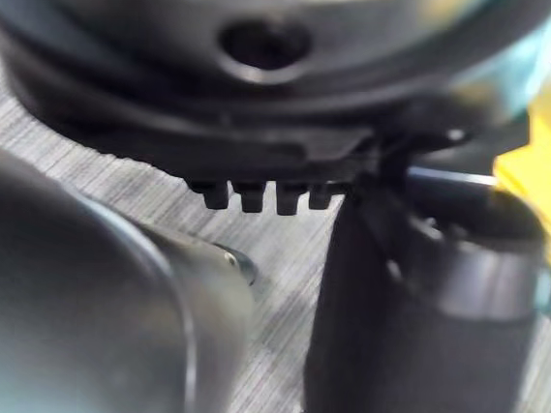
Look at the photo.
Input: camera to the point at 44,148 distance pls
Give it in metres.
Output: 0.557 metres
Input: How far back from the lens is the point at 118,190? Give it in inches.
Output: 22.3 inches
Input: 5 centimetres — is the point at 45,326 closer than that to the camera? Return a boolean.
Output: false
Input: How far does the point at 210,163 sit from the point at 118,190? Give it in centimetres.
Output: 56.9 centimetres
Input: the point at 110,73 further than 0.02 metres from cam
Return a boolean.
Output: true
